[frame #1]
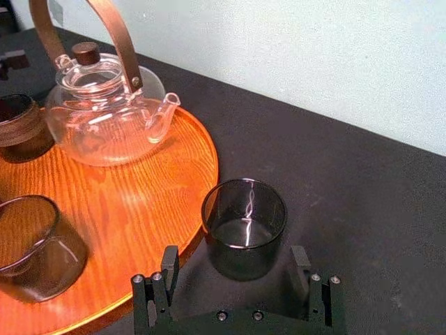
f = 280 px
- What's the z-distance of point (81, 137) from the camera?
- 29.5 centimeters
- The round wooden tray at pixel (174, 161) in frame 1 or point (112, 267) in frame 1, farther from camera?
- The round wooden tray at pixel (174, 161) in frame 1
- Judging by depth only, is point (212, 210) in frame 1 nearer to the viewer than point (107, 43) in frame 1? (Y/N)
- Y
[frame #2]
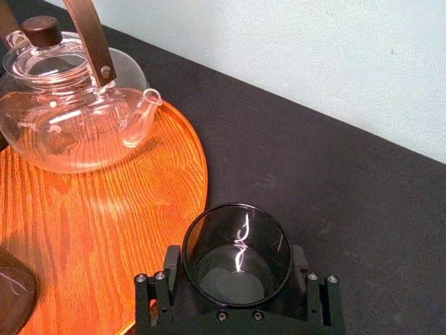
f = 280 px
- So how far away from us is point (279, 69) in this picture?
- 35.0 centimeters
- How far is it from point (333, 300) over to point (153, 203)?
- 16.8 centimeters
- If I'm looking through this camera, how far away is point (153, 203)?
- 25.2 centimeters
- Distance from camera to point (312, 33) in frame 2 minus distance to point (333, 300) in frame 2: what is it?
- 15.6 centimeters
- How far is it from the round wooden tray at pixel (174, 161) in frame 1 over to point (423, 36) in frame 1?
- 29.5 centimeters
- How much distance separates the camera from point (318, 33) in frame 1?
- 33.5 centimeters
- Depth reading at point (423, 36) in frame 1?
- 27.5 centimeters
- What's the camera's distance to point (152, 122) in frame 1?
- 30.1 centimeters
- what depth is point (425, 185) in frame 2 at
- 27.1 centimeters
